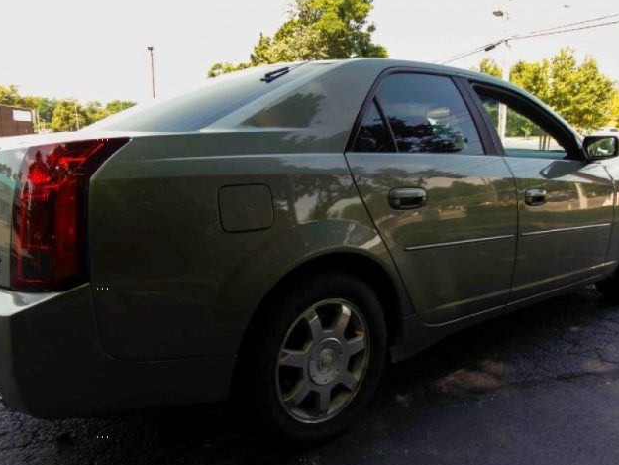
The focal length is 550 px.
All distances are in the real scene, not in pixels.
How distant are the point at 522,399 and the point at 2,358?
7.88ft

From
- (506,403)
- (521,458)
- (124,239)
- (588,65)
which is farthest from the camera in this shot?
(588,65)

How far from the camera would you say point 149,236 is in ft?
5.87

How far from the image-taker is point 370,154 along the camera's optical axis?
242 centimetres

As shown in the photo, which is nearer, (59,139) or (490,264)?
(59,139)

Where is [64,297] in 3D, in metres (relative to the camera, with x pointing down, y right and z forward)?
(0.21, -0.77, 1.71)

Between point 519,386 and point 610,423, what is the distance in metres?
0.49

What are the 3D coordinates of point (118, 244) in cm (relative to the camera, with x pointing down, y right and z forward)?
(4, -62, 175)

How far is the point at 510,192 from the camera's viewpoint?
300 centimetres

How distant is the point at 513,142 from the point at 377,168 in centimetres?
170

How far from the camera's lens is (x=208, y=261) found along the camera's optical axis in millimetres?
1887

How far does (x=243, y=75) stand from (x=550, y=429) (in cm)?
229

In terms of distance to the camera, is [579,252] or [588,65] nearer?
[579,252]

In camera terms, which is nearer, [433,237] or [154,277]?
[154,277]

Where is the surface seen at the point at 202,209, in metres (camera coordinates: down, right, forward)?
(-0.08, -0.37, 1.87)

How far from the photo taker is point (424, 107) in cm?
282

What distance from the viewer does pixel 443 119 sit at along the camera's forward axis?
9.48 feet

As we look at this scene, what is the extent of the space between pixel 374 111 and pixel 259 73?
65cm

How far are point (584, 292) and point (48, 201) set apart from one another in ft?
14.7

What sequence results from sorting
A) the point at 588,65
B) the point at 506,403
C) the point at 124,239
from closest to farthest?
1. the point at 124,239
2. the point at 506,403
3. the point at 588,65

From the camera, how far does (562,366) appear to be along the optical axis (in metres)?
3.25

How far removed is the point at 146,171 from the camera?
180cm

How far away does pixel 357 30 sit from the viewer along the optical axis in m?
34.5
